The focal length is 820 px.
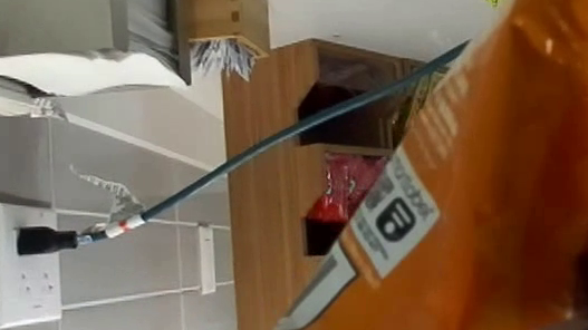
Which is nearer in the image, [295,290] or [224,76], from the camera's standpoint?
[295,290]

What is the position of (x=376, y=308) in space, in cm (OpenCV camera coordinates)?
(1.7, 3.0, 16.7)

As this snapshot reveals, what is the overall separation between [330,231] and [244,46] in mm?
331

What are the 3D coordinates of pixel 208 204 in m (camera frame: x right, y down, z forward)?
(-0.144, 0.071, 1.486)

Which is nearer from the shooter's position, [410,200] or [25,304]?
[410,200]

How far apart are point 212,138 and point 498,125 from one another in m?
1.330

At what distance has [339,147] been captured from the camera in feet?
3.380

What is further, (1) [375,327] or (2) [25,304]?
(2) [25,304]

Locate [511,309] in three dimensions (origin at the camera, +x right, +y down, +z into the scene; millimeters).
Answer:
(40, 27, 146)

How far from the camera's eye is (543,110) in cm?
14.0

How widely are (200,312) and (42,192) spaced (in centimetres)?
54.5

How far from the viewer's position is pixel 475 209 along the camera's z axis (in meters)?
0.146

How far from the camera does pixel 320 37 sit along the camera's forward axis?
1001mm

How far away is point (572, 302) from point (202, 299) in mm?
1284

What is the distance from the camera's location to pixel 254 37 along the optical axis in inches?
32.35

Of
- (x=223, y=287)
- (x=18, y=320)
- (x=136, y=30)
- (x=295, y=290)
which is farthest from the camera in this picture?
(x=223, y=287)

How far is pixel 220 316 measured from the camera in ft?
4.876

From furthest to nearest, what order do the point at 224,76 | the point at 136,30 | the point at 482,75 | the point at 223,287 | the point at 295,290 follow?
the point at 223,287 > the point at 224,76 > the point at 295,290 > the point at 136,30 > the point at 482,75

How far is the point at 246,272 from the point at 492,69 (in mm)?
976

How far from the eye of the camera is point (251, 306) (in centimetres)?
108.9

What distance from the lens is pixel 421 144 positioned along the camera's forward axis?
0.529ft

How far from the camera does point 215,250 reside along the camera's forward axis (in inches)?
59.35

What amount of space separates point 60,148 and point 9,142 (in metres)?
0.096
